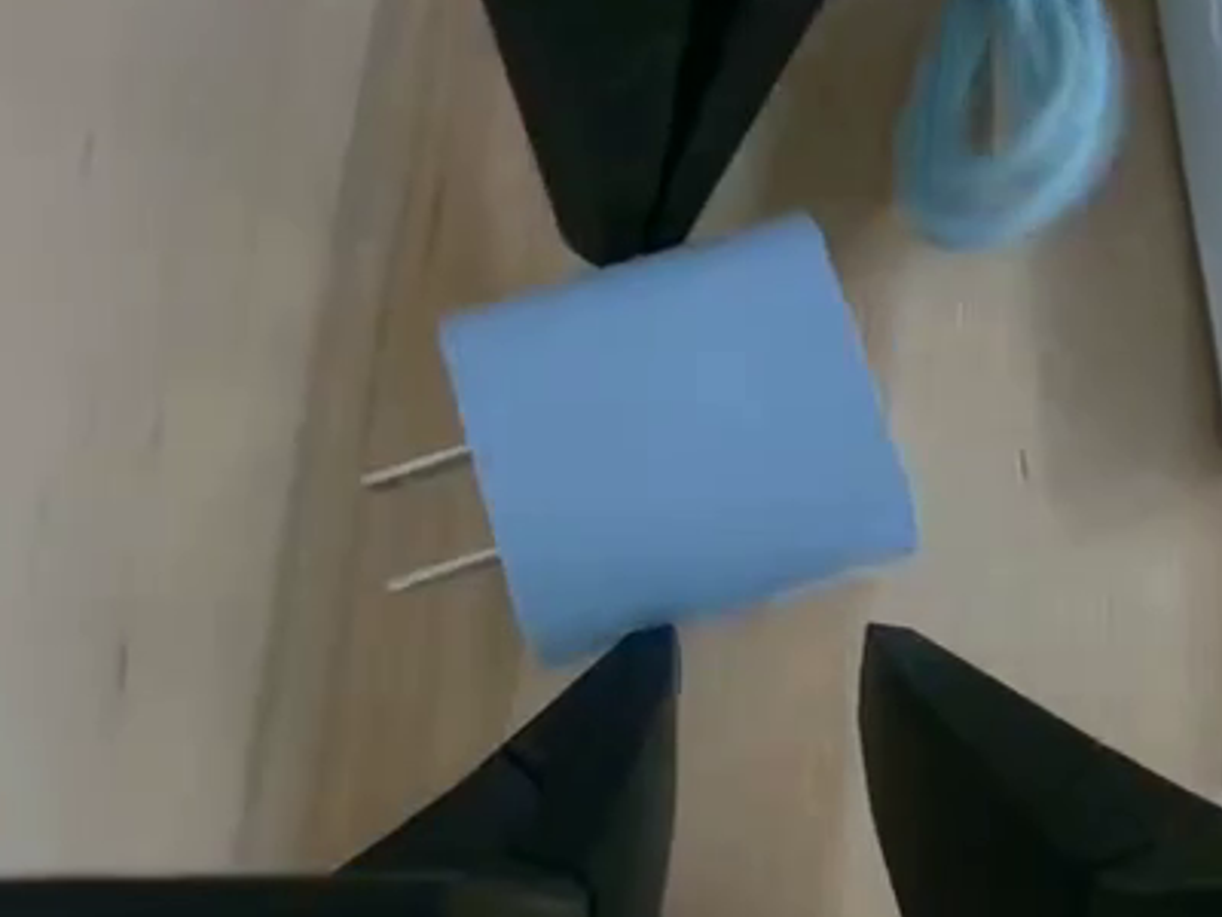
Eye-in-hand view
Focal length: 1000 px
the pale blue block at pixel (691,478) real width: 4.0 centimetres
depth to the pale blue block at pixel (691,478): 9.7 centimetres
